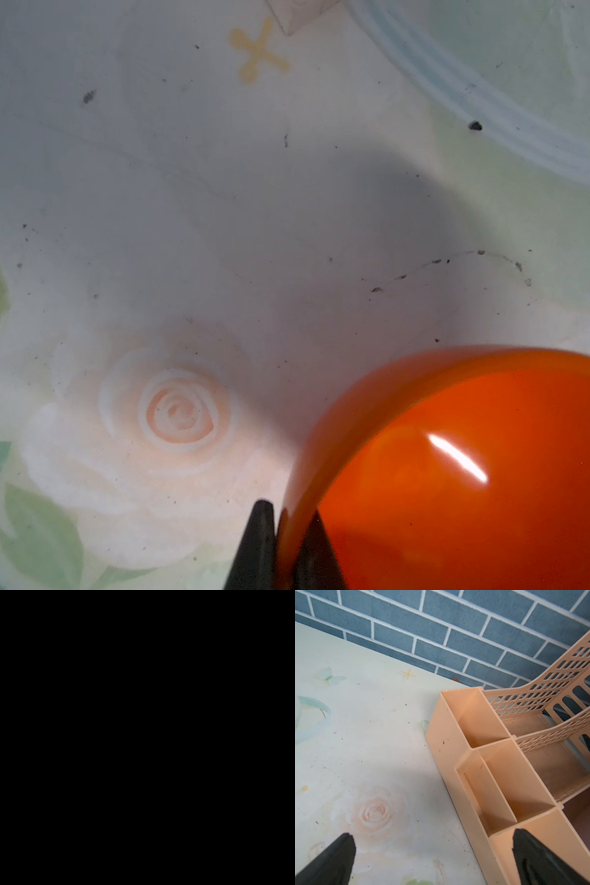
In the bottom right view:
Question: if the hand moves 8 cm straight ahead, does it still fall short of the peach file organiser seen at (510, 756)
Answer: Yes

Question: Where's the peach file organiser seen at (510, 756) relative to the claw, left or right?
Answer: Right

